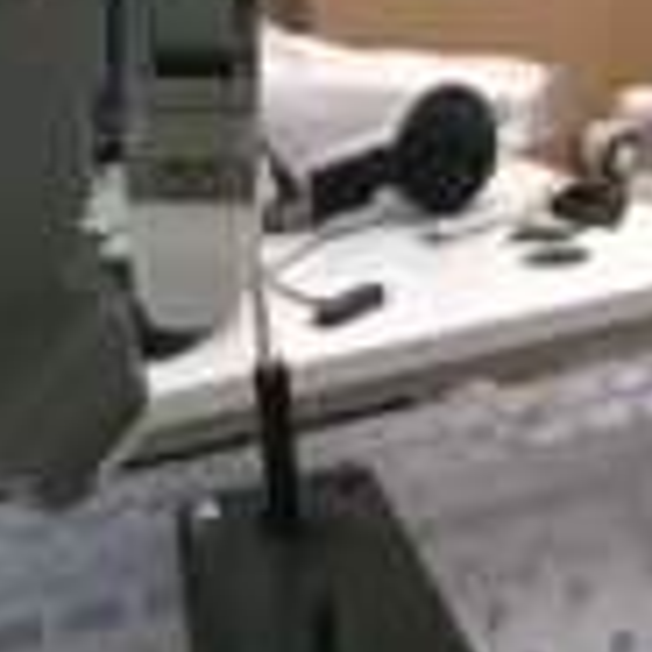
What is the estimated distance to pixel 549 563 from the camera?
0.292 meters

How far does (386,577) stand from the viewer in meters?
0.281

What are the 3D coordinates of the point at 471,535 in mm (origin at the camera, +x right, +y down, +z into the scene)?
(47, 51, 314)

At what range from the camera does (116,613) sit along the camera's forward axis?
30.0 cm

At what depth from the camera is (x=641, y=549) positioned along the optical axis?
29.3 centimetres

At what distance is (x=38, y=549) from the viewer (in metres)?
0.341

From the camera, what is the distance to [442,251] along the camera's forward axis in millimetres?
889

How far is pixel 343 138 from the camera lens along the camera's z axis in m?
1.102

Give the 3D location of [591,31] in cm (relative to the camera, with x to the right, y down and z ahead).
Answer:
(75.6, -63.1, 273.6)

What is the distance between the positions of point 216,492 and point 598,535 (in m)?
0.140

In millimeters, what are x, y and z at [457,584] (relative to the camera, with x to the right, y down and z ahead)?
(39, 58, 290)

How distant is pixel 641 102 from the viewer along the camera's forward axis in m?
2.551

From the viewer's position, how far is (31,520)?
0.358 m
